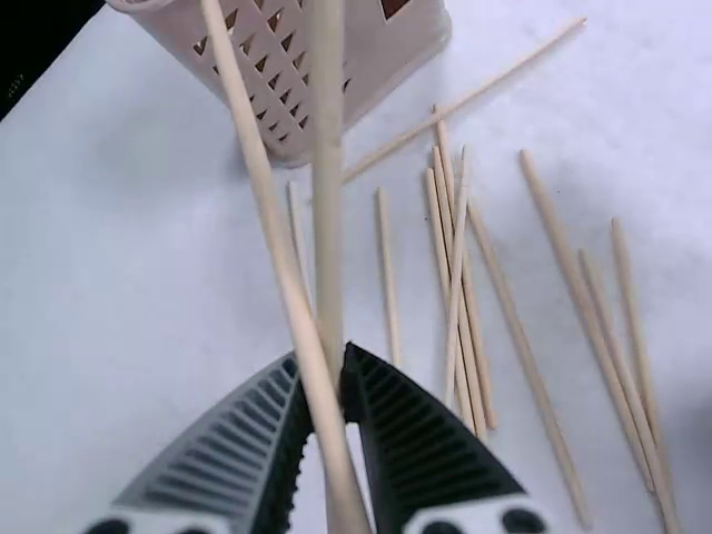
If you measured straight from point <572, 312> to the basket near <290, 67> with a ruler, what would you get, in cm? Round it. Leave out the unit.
20
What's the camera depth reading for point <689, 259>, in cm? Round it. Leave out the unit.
27
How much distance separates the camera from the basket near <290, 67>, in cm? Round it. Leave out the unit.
25
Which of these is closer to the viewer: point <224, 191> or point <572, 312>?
point <572, 312>
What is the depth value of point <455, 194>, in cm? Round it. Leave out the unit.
31
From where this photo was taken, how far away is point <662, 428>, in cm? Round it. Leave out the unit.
26
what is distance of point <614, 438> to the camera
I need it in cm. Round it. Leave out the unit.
26
